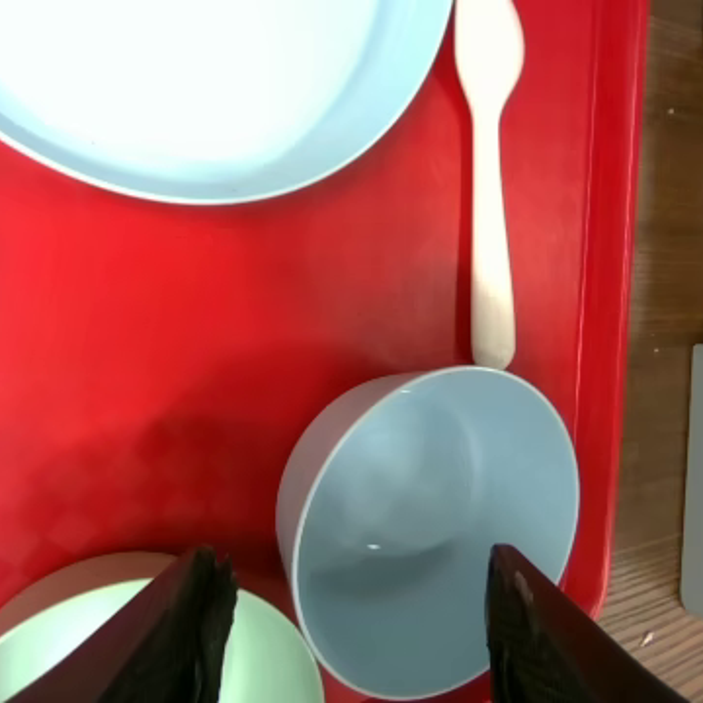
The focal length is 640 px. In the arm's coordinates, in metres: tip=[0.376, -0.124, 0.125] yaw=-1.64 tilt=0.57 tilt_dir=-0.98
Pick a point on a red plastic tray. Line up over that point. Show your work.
Red plastic tray: pixel (73, 350)
Spot straight below the gripper: (176, 408)
Gap right in the image ≈ -0.032 m
Gap up in the image ≈ 0.021 m
Image right, in the arm's axes = (cos(yaw), sin(yaw)) = (cos(-1.64), sin(-1.64)) = (-0.069, -0.998)
Image up, in the arm's axes = (-sin(yaw), cos(yaw)) = (0.998, -0.069)
Move = gap right · image right + gap up · image up = -0.032 · (-0.069, -0.998) + 0.021 · (0.998, -0.069) = (0.023, 0.030) m
New position = tip + move = (0.376, -0.124) + (0.023, 0.030) = (0.399, -0.094) m
Length of the move = √(0.023² + 0.030²) = 0.038 m
Lined up to begin with (within 0.02 m)? 0.038 ≥ 0.02, so no
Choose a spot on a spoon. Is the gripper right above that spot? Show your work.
Spoon: pixel (489, 47)
Spot straight below the gripper: (176, 408)
Gap right in the image ≈ 0.119 m
Gap up in the image ≈ 0.135 m
Image right, in the arm's axes = (cos(yaw), sin(yaw)) = (cos(-1.64), sin(-1.64)) = (-0.069, -0.998)
Image up, in the arm's axes = (-sin(yaw), cos(yaw)) = (0.998, -0.069)
Move = gap right · image right + gap up · image up = 0.119 · (-0.069, -0.998) + 0.135 · (0.998, -0.069) = (0.127, -0.128) m
New position = tip + move = (0.376, -0.124) + (0.127, -0.128) = (0.503, -0.252) m
Length of the move = √(0.127² + (-0.128)²) = 0.180 m
Lined up (within 0.02 m)? 0.180 ≥ 0.02, so no
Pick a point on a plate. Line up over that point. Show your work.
Plate: pixel (198, 100)
Spot straight below the gripper: (176, 408)
Gap right in the image ≈ 0.008 m
Gap up in the image ≈ 0.101 m
Image right, in the arm's axes = (cos(yaw), sin(yaw)) = (cos(-1.64), sin(-1.64)) = (-0.069, -0.998)
Image up, in the arm's axes = (-sin(yaw), cos(yaw)) = (0.998, -0.069)
Move = gap right · image right + gap up · image up = 0.008 · (-0.069, -0.998) + 0.101 · (0.998, -0.069) = (0.100, -0.015) m
New position = tip + move = (0.376, -0.124) + (0.100, -0.015) = (0.476, -0.139) m
Length of the move = √(0.100² + (-0.015)²) = 0.101 m
Lined up to begin with (within 0.02 m)? 0.101 ≥ 0.02, so no
